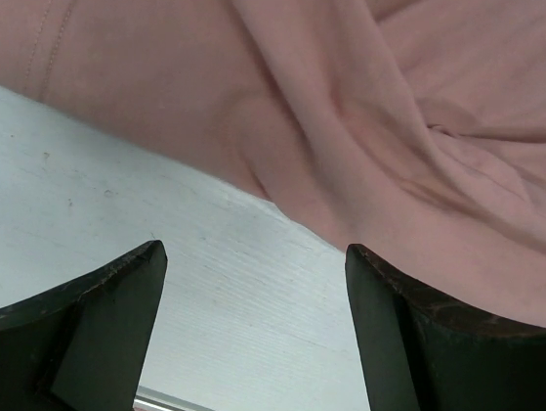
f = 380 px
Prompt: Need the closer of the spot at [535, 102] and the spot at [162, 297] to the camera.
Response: the spot at [535, 102]

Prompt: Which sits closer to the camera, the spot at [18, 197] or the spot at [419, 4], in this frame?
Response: the spot at [419, 4]

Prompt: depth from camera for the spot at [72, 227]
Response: 20.7cm

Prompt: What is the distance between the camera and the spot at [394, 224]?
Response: 17.5cm

